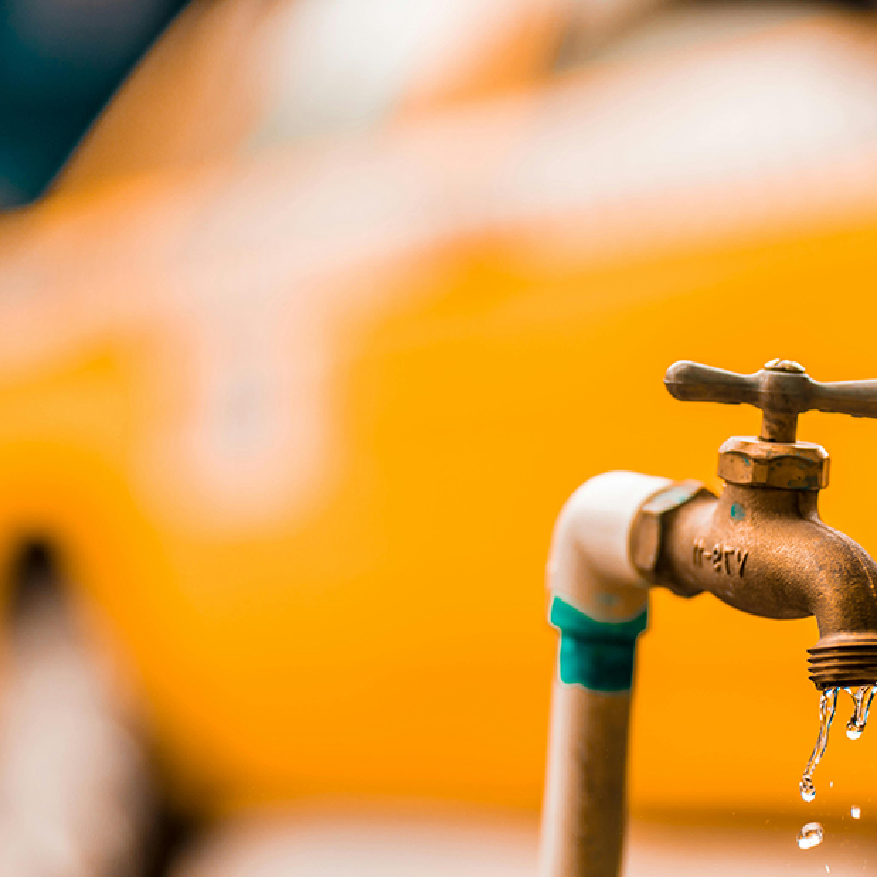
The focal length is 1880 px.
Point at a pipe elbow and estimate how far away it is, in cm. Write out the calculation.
Pixel: (601, 547)
Endpoints: (590, 617), (615, 472)
Size in pixels = sqrt((615 - 590)^2 + (617 - 472)^2) = 147 px
True size: about 4.1 cm
Depth = focal length * true size / size in pixels = 1880 * 4.1 / 147 = 52.4 cm
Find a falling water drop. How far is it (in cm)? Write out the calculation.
Pixel: (819, 743)
Endpoints: (805, 801), (833, 687)
Size in pixels = sqrt((833 - 805)^2 + (801 - 687)^2) = 117 px
True size: about 2.8 cm
Depth = focal length * true size / size in pixels = 1880 * 2.8 / 117 = 45.0 cm
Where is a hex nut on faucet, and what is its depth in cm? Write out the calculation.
Pixel: (774, 464)
Endpoints: (719, 459), (828, 469)
Size in pixels = sqrt((828 - 719)^2 + (469 - 459)^2) = 109 px
True size: about 2.7 cm
Depth = focal length * true size / size in pixels = 1880 * 2.7 / 109 = 46.6 cm
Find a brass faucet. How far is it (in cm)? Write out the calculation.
Pixel: (778, 524)
Endpoints: (707, 366), (849, 686)
Size in pixels = sqrt((849 - 707)^2 + (686 - 366)^2) = 350 px
True size: about 8.6 cm
Depth = focal length * true size / size in pixels = 1880 * 8.6 / 350 = 46.2 cm
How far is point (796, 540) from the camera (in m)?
0.46
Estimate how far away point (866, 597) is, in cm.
43.3
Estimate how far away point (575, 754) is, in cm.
52.9
